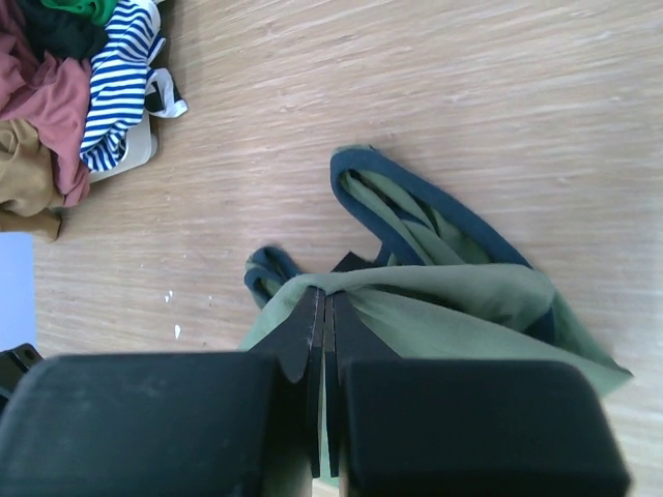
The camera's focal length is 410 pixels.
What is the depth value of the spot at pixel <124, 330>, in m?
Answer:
~0.524 m.
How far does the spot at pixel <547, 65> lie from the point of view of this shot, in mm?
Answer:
~273 mm.
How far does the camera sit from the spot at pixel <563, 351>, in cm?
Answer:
~25.3 cm.
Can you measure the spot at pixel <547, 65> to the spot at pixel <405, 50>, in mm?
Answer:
~107 mm.
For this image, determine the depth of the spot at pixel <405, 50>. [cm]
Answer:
~32.2 cm.
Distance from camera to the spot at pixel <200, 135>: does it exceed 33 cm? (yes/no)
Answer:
Yes.
